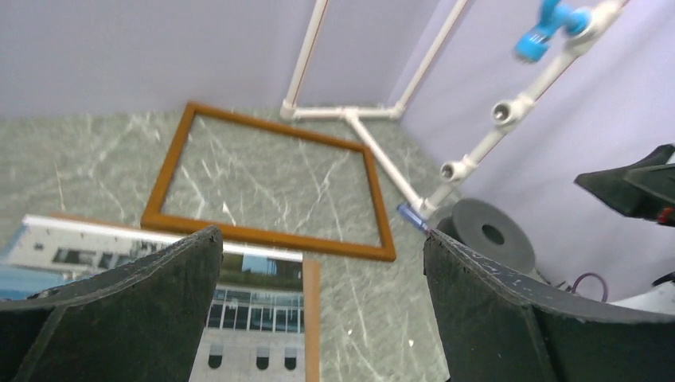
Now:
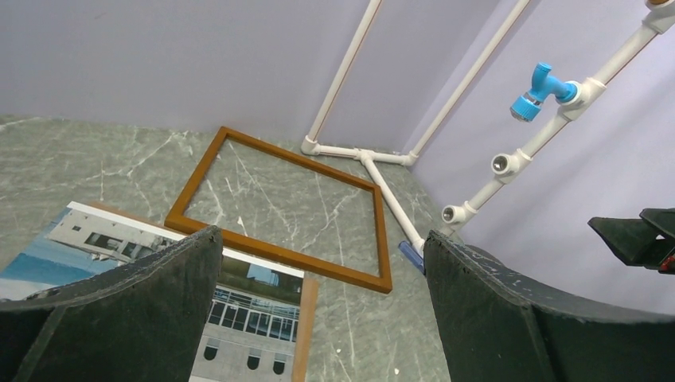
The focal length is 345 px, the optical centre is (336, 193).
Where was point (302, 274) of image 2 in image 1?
[301, 256]
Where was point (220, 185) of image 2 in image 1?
[196, 170]
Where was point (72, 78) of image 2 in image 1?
out of view
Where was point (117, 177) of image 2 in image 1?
[77, 179]
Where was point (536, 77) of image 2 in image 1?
[545, 8]
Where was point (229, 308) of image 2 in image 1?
[228, 308]
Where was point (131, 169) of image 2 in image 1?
[92, 167]
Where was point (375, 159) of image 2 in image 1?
[360, 117]
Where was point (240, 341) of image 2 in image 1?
[245, 342]
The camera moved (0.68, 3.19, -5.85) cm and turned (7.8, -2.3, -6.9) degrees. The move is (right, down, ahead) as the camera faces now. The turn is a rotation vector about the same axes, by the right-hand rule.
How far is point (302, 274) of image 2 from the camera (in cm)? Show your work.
In image 1: (301, 256)
Lens distortion: small
Without the rotation = (301, 256) rotated by (-7.8, 2.3, 6.9) degrees = (304, 302)
Parallax in y = 302 - 274 = 28 px
Pixels from centre = 302 - 193 = 109 px
Depth = (focal length * move down - pixels from centre * move ahead) / parallax = (345 * 3.19 - 109 * (-5.85)) / 28 = (1100.55 - (-637.65)) / 28 = 1738.2 / 28 = 62.1 cm
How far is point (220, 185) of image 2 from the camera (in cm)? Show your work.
In image 1: (196, 170)
Lens distortion: small
Without the rotation = (196, 170) rotated by (-7.8, 2.3, 6.9) degrees = (213, 201)
Parallax in y = 201 - 185 = 16 px
Pixels from centre = 201 - 193 = 8 px
Depth = (focal length * move down - pixels from centre * move ahead) / parallax = (345 * 3.19 - 8 * (-5.85)) / 16 = (1100.55 - (-46.8)) / 16 = 1147.35 / 16 = 71.7 cm
